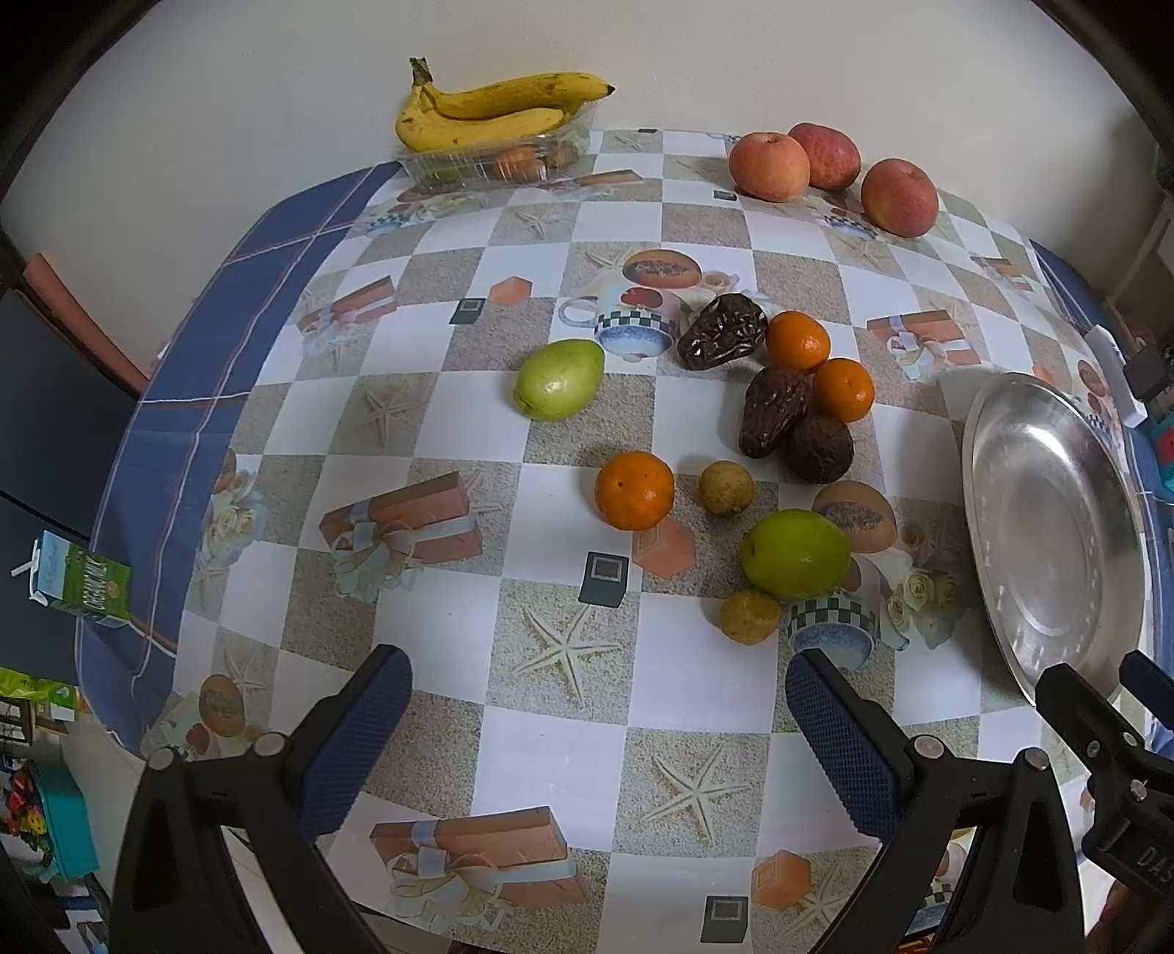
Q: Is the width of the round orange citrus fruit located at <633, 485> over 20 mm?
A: Yep.
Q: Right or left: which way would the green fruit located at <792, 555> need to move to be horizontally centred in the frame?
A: Left.
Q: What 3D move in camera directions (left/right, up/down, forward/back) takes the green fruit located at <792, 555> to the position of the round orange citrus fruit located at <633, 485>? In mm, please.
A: 65 mm to the left, 29 mm up, 20 mm forward.
